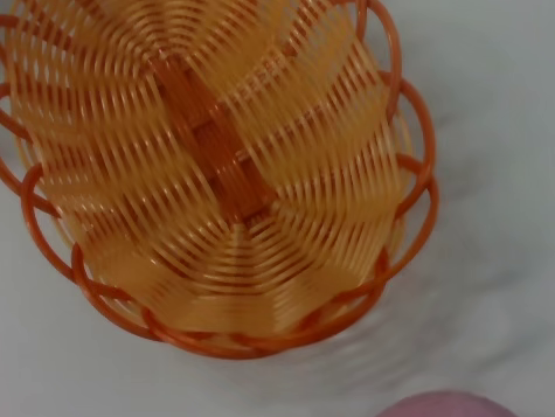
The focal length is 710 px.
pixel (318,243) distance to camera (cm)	22.0
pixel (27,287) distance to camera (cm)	23.6
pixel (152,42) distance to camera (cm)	26.2
